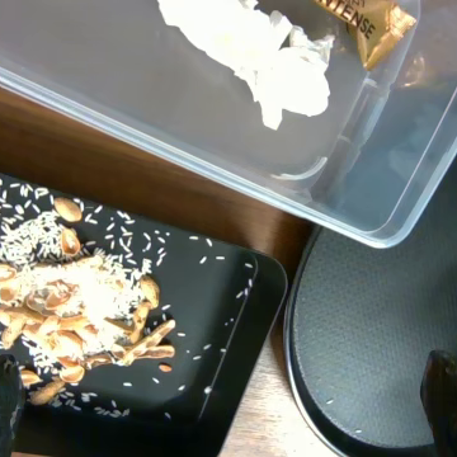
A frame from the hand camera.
The lateral offset of the brown-and-gold wrapper near 378,20 from the gripper fingertips is 10.5 cm right.
To bring the jaws onto the brown-and-gold wrapper near 378,20 vertically in the wrist view, the gripper should travel 7.7 cm up.
Along where the gripper points, the separation between its tips and the brown-and-gold wrapper near 378,20 is 24.4 cm.
